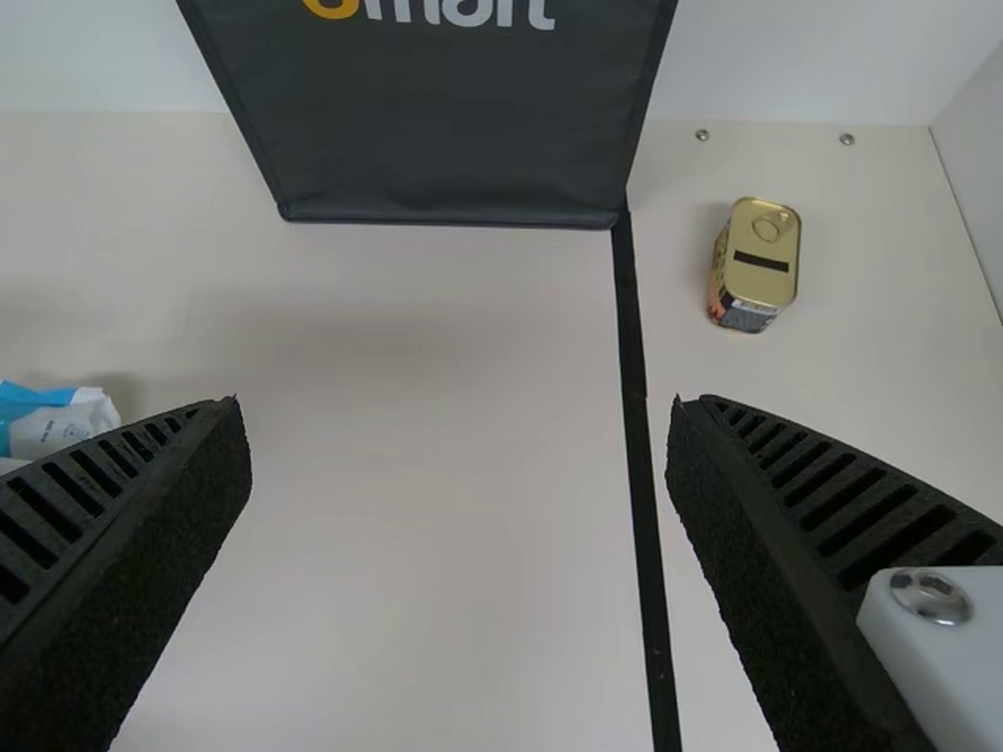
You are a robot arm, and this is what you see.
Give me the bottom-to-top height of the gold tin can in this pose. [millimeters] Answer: It stands 51mm high.
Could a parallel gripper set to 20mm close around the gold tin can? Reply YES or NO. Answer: NO.
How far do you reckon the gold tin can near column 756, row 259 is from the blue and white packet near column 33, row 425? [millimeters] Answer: Approximately 511mm.
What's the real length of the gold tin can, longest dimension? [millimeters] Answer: 106mm or so.
